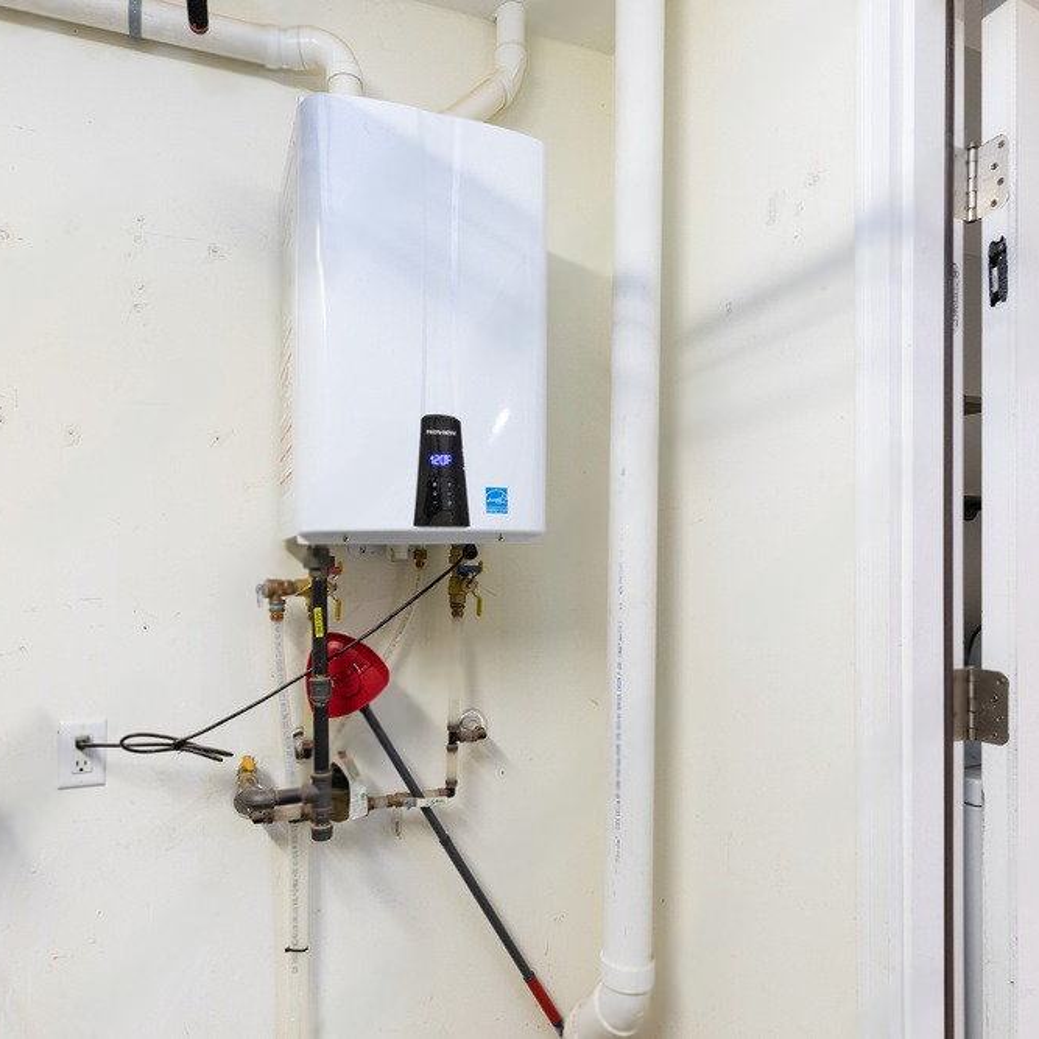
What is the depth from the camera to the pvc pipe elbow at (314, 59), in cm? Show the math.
Edge pixels: (276, 36), (362, 76)
Actual size across the view ~ 15.9 cm
Size in pixels = sqrt((362 - 276)**2 + (76 - 36)**2) = 95 px
Focal length ~ 760 px
Distance = focal length * actual size / size in pixels = 760 * 15.9 / 95 = 127.2 cm
